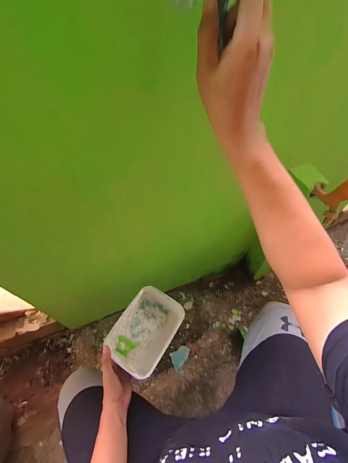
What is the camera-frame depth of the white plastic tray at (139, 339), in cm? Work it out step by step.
Edges: (167, 294), (120, 367)
Real size parallel to the image plane ≈ 23.4 cm
Size in pixels = √((167 - 120)² + (367 - 294)²) = 87 px
Focal length ≈ 220 px
Depth = focal length × real size / size in pixels = 220 × 23.4 / 87 = 59.2 cm
